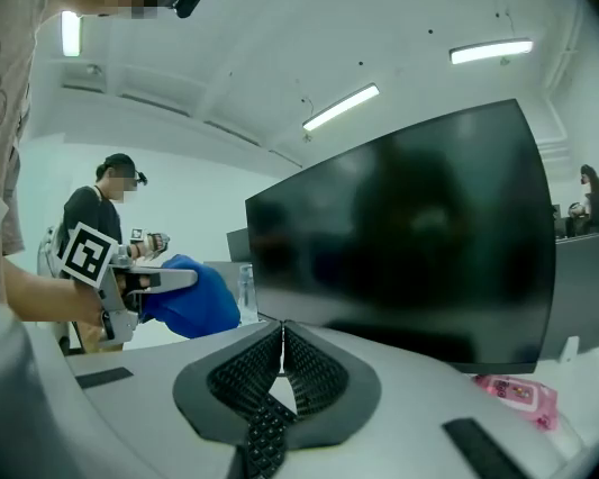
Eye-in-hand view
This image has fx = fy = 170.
For the spot at pixel (x=343, y=280) and the spot at pixel (x=206, y=168), which is farther from the camera?
the spot at pixel (x=206, y=168)
So which is further, the spot at pixel (x=321, y=235) or the spot at pixel (x=268, y=97)?
the spot at pixel (x=268, y=97)
what depth is the spot at pixel (x=181, y=226) at
Use centimeters.
185 centimeters
how far away is the spot at pixel (x=239, y=240) from the camera in this shot
Use centimeters.
113 centimeters
Let me know the depth of the spot at pixel (x=193, y=114). Use centimeters.
208 centimeters
